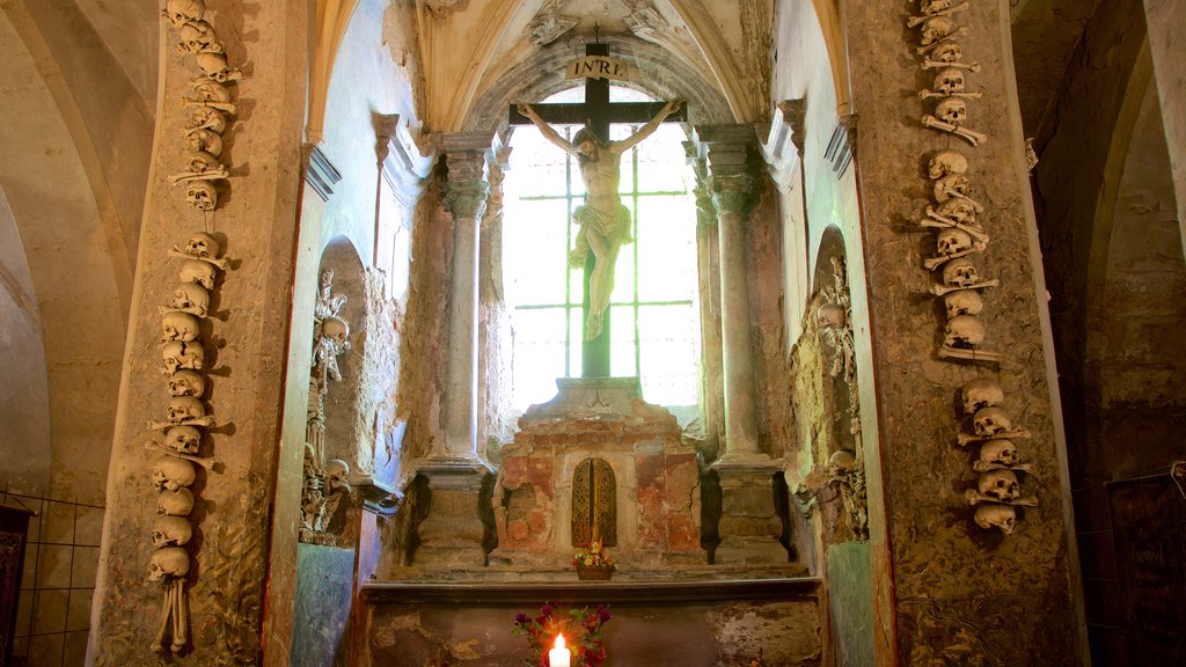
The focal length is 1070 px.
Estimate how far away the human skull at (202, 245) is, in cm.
648.4
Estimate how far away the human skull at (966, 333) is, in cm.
596.5
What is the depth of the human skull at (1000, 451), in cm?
574.6
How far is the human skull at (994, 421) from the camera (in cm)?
580.1
